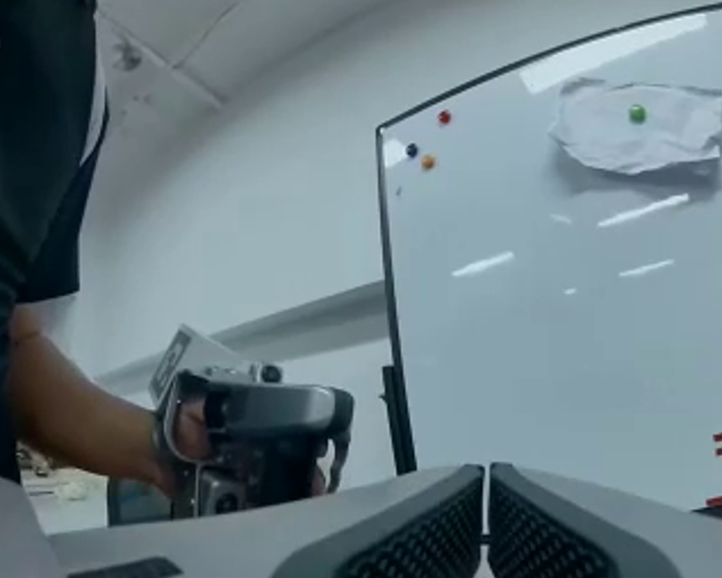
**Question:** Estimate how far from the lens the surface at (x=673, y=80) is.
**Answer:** around 0.392 meters

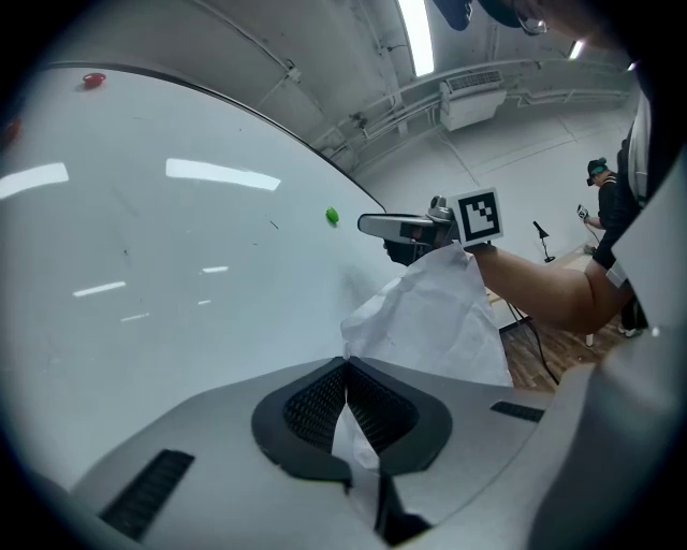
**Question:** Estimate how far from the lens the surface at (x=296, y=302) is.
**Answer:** around 0.148 meters

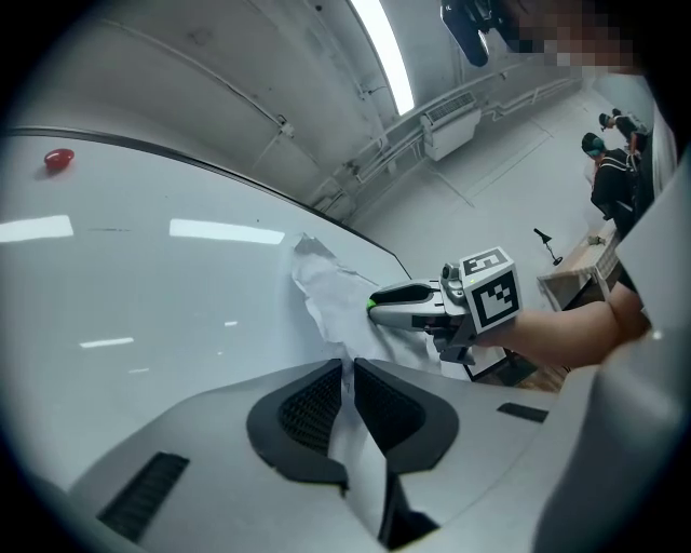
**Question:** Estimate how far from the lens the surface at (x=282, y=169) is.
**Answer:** around 1.376 meters

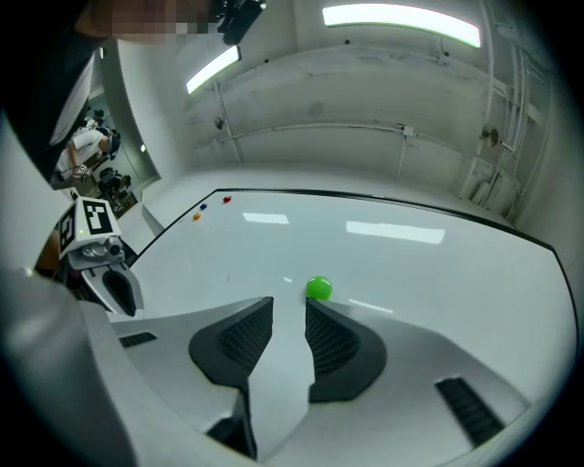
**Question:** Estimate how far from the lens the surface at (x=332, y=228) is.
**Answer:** around 0.229 meters

